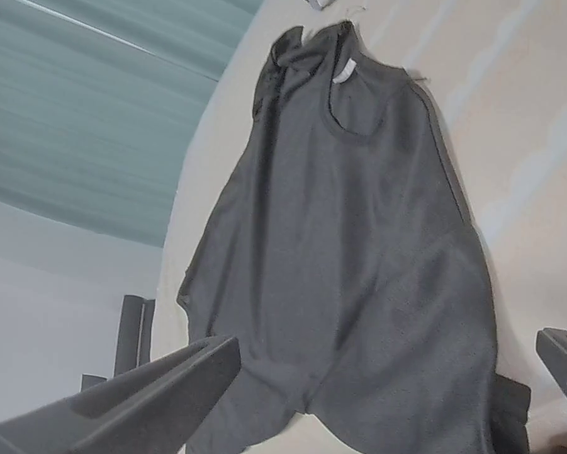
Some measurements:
(1) How far is the spot at pixel <288, 354> from where the picture was taken?
Solution: 28.4 centimetres.
(2) Estimate the camera's range to the spot at pixel <250, 435>.
Solution: 33.0 centimetres.
(3) Find out if the spot at pixel <503, 118> is farther than 30 centimetres from the camera
(Y/N)
Solution: N.
(4) Quick one: depth of the spot at pixel <208, 269>?
Solution: 57.4 centimetres.
(5) Compare the depth of the spot at pixel <366, 303> and the spot at pixel <172, 11>; which is closer to the camera?
Solution: The spot at pixel <366, 303>.
